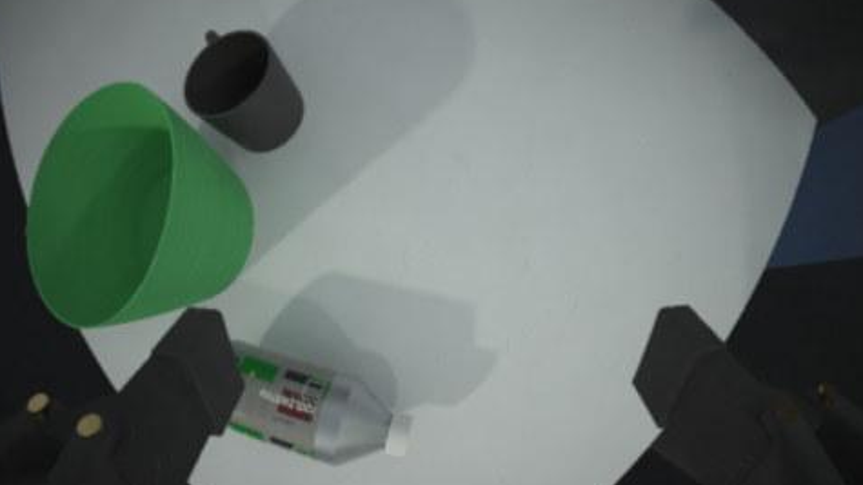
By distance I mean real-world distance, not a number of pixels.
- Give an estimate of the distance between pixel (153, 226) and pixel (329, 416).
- About 0.236 metres
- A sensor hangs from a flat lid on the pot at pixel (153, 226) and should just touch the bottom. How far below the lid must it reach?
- About 0.121 metres
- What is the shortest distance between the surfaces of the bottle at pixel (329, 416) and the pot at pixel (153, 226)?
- About 0.039 metres
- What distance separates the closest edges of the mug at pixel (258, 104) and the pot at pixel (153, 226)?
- About 0.008 metres
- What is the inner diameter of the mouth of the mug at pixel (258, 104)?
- About 0.069 metres
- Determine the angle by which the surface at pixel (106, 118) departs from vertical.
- About 5 degrees
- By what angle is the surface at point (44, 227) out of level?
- About 86 degrees
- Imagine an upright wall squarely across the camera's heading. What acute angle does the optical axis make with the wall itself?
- About 7 degrees
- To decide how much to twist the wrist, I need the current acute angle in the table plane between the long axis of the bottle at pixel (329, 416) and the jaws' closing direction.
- About 12 degrees
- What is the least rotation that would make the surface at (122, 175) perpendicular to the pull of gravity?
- About 82 degrees
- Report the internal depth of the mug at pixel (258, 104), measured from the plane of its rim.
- About 0.073 metres
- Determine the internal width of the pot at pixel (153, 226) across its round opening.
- About 0.152 metres
